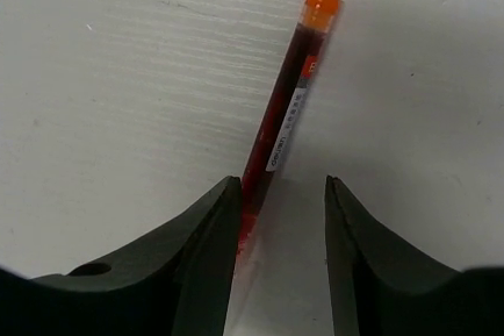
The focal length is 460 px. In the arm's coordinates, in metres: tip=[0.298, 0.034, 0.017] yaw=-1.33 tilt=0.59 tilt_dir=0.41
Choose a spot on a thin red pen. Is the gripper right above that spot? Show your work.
Thin red pen: pixel (283, 100)
Spot straight below the gripper: (285, 178)
Gap right in the image ≈ 0.000 m
Gap up in the image ≈ 0.028 m
Image right, in the arm's axes = (cos(yaw), sin(yaw)) = (cos(-1.33), sin(-1.33)) = (0.238, -0.971)
Image up, in the arm's axes = (-sin(yaw), cos(yaw)) = (0.971, 0.238)
Move = gap right × image right + gap up × image up = 0.000 × (0.238, -0.971) + 0.028 × (0.971, 0.238) = (0.027, 0.007) m
Goal = tip + move = (0.298, 0.034) + (0.027, 0.007) = (0.325, 0.041) m
Distance to move = √(0.027² + 0.007²) = 0.028 m
Lined up (within 0.02 m)? 0.028 ≥ 0.02, so no
